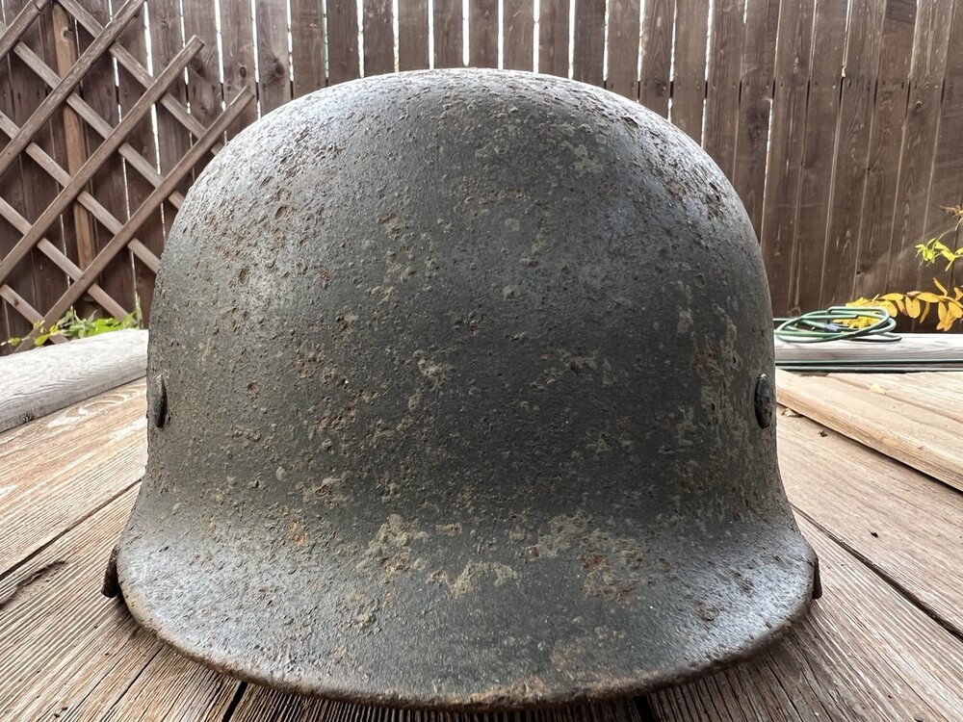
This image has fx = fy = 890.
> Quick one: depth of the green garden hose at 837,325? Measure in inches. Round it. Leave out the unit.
91
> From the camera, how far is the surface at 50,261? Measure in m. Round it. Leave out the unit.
2.60
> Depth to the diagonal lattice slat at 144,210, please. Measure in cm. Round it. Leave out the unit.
250
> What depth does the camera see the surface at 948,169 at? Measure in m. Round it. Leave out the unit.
2.66
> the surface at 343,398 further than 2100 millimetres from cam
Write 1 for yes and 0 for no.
0
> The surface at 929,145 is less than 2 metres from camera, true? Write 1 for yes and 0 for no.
0
